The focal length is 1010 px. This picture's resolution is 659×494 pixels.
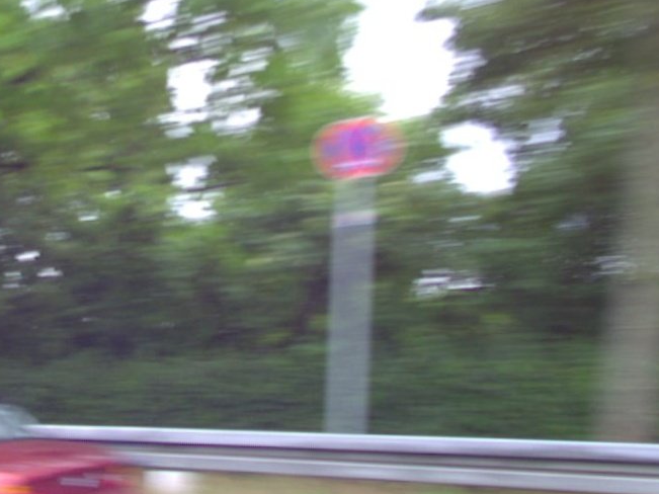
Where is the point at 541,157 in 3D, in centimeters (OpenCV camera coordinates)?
(235, -98, 1290)

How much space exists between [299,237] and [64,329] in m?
5.16

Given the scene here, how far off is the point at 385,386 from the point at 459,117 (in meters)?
3.33

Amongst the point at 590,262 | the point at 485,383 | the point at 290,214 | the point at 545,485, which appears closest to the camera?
the point at 545,485

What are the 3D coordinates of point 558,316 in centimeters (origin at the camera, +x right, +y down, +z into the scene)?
(232, 74, 1154)

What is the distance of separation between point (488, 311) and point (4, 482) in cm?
865

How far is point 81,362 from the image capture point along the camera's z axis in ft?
44.7

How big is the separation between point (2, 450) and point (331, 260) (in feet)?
20.5

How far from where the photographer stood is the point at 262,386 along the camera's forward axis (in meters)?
11.7

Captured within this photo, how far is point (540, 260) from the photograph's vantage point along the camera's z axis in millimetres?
10930

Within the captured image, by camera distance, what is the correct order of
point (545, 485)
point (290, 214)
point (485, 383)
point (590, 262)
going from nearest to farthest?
point (545, 485), point (485, 383), point (590, 262), point (290, 214)

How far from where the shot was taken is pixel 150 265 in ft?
44.8

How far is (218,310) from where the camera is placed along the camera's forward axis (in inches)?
531

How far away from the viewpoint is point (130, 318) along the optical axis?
1390 centimetres

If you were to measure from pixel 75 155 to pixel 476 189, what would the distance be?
164 inches

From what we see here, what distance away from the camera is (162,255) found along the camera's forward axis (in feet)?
42.2

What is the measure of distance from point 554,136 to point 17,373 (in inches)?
291

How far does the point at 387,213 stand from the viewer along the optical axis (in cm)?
1193

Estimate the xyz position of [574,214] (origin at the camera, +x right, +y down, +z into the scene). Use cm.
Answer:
(244, -29, 1157)

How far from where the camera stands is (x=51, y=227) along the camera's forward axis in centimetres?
1460

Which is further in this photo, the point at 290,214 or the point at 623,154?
the point at 290,214

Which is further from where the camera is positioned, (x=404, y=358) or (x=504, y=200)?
(x=404, y=358)

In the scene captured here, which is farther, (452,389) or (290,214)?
(290,214)
